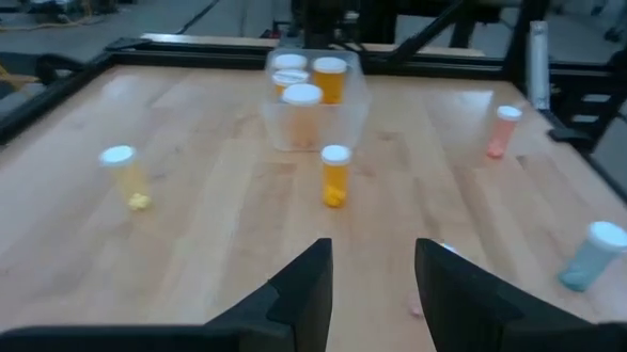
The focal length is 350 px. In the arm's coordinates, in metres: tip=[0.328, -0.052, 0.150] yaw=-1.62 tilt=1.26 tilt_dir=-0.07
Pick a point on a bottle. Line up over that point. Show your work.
Bottle: pixel (609, 241)
Spot straight below the gripper: below the picture
Gap right in the picture ~ 0.191 m
Gap up in the picture ~ 0.106 m
Picture right, in the arm's axes = (cos(yaw), sin(yaw)) = (cos(-1.62), sin(-1.62)) = (-0.049, -0.999)
Picture up, in the arm's axes = (-sin(yaw), cos(yaw)) = (0.999, -0.049)
Move = gap right * picture right + gap up * picture up = 0.191 * (-0.049, -0.999) + 0.106 * (0.999, -0.049) = (0.097, -0.196) m
Target = tip + move = (0.328, -0.052) + (0.097, -0.196) = (0.425, -0.248) m
Length of the move = sqrt(0.097**2 + (-0.196)**2) = 0.219 m
Already lined up (within 0.02 m)? 0.219 >= 0.02, so no
